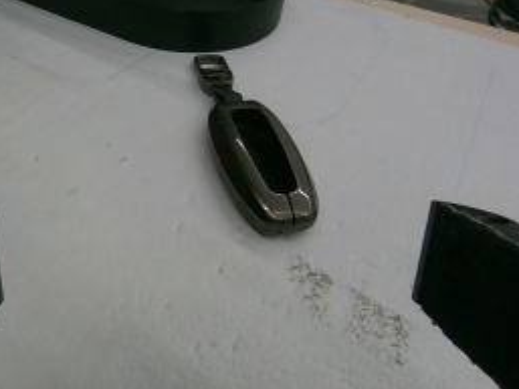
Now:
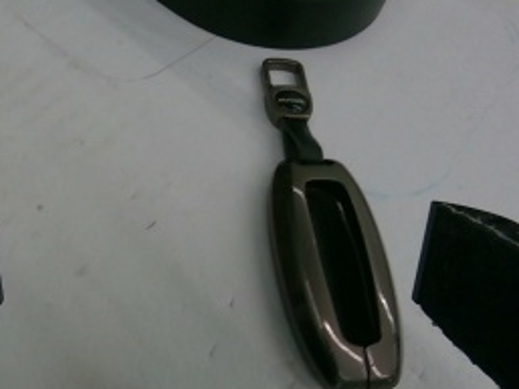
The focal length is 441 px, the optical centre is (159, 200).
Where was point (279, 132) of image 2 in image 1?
[211, 97]
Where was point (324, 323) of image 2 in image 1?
[255, 186]
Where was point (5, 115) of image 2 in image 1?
[3, 109]
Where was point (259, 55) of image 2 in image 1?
[190, 56]
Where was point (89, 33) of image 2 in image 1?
[61, 57]
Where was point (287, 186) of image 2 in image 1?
[218, 119]
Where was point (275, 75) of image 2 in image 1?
[204, 64]
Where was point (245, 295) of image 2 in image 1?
[199, 191]
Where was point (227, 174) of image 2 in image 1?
[176, 125]
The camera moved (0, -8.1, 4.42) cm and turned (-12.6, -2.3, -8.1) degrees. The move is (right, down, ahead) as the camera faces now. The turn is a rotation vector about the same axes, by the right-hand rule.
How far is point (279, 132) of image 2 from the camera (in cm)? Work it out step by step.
Same point in image 1: (211, 97)
Lens distortion: small
Without the rotation = (211, 97) rotated by (12.6, 2.3, 8.1) degrees = (256, -3)
Disparity in y = -3 - 132 = -135 px
Pixels from centre = -3 - 200 = -203 px
Depth = (focal length · move down - pixels from centre · move ahead) / disparity = (441 · (-8.1) - (-203) · 4.42) / (-135) = (-3572.1 - (-897.26)) / (-135) = -2674.84 / (-135) = 19.8 cm
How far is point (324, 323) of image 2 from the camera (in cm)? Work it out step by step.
Same point in image 1: (255, 186)
Lens distortion: small
Without the rotation = (255, 186) rotated by (12.6, 2.3, 8.1) degrees = (285, 102)
Disparity in y = 102 - 323 = -221 px
Pixels from centre = 102 - 200 = -98 px
Depth = (focal length · move down - pixels from centre · move ahead) / disparity = (441 · (-8.1) - (-98) · 4.42) / (-221) = (-3572.1 - (-433.16)) / (-221) = -3138.94 / (-221) = 14.2 cm
